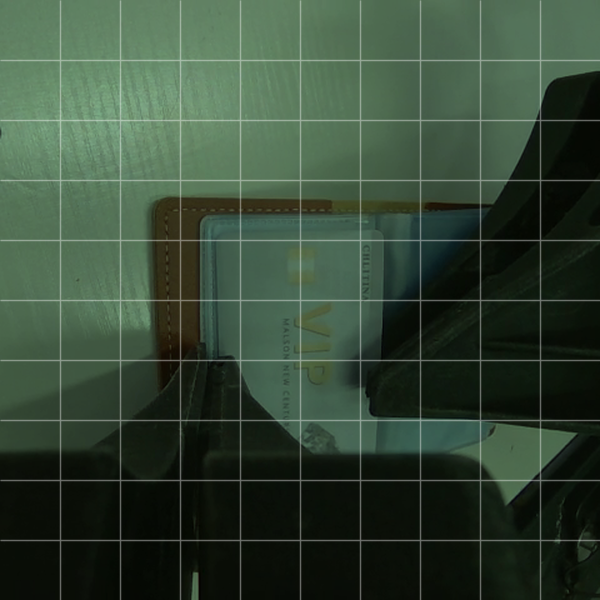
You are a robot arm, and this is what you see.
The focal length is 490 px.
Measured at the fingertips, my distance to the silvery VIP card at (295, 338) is 1in.
